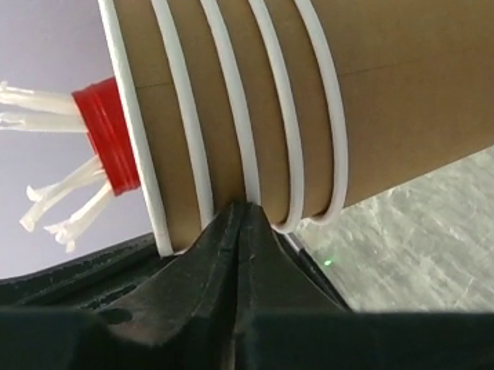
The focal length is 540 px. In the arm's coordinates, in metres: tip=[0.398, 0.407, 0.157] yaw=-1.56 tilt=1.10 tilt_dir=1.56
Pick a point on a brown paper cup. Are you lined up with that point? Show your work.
Brown paper cup: pixel (454, 51)
Where the gripper would land if lowered vertically: (391, 154)
Offset right in the image ≈ -0.011 m (measured in the arm's xy plane; from this camera angle, the point appears right of the landing spot)
Offset up in the image ≈ 0.022 m
Image right, in the arm's axes = (cos(yaw), sin(yaw)) = (cos(-1.56), sin(-1.56)) = (0.011, -1.000)
Image up, in the arm's axes = (-sin(yaw), cos(yaw)) = (1.000, 0.011)
Move = offset right × image right + offset up × image up = -0.011 × (0.011, -1.000) + 0.022 × (1.000, 0.011) = (0.022, 0.011) m
Target = tip + move = (0.398, 0.407) + (0.022, 0.011) = (0.420, 0.418) m
Distance to move = √(0.022² + 0.011²) = 0.025 m
Lined up (within 0.02 m)? 0.025 ≥ 0.02, so no
